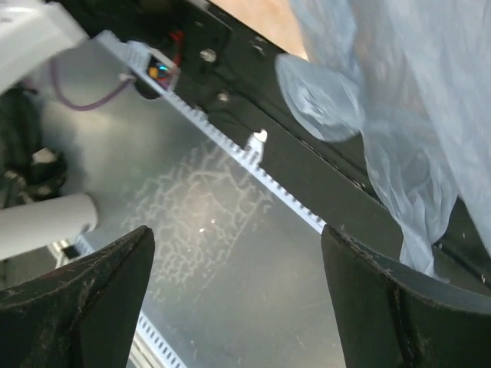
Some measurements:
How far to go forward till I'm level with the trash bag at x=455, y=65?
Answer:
Looks like 158mm.
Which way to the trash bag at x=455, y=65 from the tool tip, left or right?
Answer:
The answer is right.
